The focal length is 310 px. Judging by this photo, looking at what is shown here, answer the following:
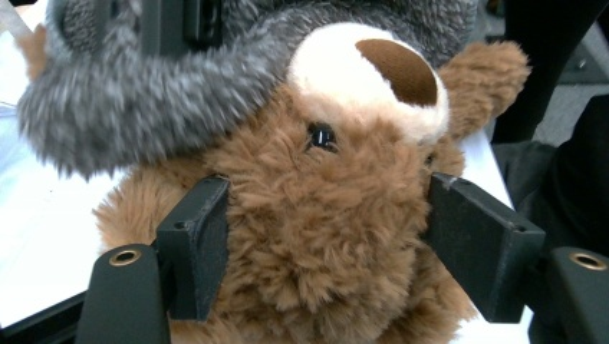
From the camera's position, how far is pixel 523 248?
0.06 m

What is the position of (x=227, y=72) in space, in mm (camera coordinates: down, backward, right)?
(-29, -91, -22)

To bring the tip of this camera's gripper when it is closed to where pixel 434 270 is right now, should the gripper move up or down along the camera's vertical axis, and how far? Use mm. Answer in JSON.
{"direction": "down", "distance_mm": 21}

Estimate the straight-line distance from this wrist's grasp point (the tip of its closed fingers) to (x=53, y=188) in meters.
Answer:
0.22

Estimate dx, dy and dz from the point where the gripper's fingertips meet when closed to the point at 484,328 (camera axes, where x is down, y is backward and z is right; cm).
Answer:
(6.7, -3.3, 7.6)

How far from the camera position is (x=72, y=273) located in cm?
18.6

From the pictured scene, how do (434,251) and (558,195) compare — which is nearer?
(434,251)

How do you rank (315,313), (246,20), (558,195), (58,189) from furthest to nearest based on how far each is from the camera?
1. (558,195)
2. (58,189)
3. (246,20)
4. (315,313)

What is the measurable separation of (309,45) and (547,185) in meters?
0.28

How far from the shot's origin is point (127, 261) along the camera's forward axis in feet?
0.20

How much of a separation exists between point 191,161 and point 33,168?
0.23 m

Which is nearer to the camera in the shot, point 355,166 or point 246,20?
point 355,166

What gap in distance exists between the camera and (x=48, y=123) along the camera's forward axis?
0.08 m

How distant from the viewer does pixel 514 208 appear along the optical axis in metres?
0.29

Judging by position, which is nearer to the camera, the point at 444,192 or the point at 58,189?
the point at 444,192

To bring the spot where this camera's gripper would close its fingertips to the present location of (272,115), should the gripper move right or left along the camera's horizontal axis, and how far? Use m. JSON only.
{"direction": "left", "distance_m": 0.019}

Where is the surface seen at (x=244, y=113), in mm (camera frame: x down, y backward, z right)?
(-18, -94, -18)

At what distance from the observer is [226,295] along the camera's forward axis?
0.272 ft

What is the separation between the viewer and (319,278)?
0.08 metres

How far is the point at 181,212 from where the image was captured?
6.9cm

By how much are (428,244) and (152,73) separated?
91mm

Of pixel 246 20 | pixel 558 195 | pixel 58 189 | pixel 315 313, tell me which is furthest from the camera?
pixel 558 195

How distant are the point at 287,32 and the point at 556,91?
4.140 feet

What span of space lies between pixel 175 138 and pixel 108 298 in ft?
0.16

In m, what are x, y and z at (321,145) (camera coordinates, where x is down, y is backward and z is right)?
(-0.007, -0.087, 0.005)

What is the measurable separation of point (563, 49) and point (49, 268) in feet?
1.73

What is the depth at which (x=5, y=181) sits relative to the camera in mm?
233
